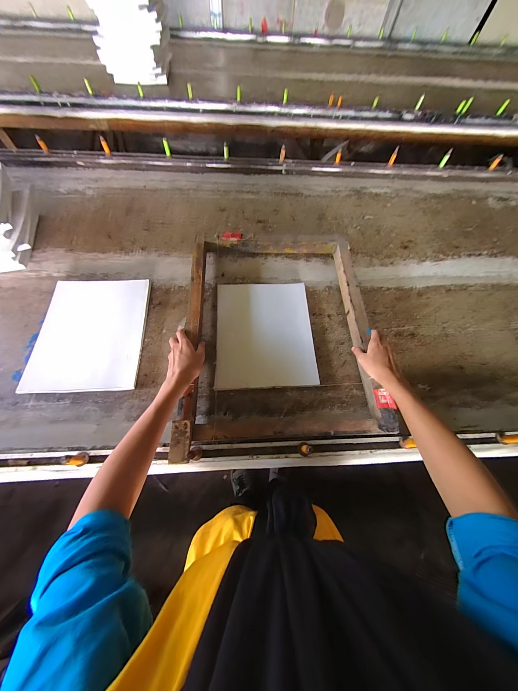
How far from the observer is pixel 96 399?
1.552 feet

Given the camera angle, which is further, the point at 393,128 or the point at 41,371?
the point at 393,128

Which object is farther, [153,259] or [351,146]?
[351,146]

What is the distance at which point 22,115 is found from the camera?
950mm

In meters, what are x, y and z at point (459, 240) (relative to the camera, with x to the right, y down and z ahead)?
(0.617, -0.323, 0.721)

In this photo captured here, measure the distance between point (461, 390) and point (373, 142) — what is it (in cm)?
116.2

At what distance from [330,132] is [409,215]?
652 mm

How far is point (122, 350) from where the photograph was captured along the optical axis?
1.651ft

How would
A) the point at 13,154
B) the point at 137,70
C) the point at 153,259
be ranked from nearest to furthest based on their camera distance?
the point at 153,259, the point at 13,154, the point at 137,70

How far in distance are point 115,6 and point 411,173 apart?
1238 mm

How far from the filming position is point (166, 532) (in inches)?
42.24

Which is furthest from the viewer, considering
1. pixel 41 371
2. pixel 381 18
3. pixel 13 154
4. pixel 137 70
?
pixel 381 18

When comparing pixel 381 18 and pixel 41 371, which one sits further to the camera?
pixel 381 18

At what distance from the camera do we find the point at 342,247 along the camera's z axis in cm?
61.6

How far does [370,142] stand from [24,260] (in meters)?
1.38

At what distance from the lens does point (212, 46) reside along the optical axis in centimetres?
128.3

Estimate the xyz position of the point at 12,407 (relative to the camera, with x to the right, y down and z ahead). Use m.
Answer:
(-0.484, 0.121, 0.461)

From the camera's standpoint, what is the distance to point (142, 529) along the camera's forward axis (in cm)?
105.3

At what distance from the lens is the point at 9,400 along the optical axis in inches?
18.32

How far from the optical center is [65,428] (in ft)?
1.49

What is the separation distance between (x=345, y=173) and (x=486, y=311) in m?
0.61

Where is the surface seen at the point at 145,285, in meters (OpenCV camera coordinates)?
(-0.276, -0.147, 0.571)

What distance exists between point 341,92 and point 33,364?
1.71 meters
